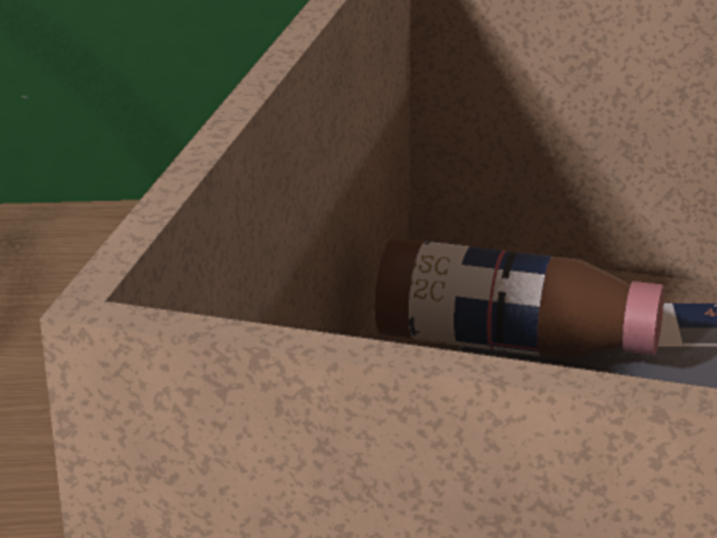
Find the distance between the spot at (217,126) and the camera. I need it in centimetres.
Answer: ~62.7 cm
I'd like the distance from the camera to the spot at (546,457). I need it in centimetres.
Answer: ~49.0 cm
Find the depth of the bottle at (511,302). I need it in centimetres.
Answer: ~75.8 cm
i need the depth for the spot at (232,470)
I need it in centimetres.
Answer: ~52.3 cm
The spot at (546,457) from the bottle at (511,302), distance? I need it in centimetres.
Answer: ~27.0 cm
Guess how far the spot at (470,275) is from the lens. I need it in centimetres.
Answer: ~76.4 cm
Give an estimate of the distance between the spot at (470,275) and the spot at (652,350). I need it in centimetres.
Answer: ~8.3 cm
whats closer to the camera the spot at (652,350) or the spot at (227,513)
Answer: The spot at (227,513)
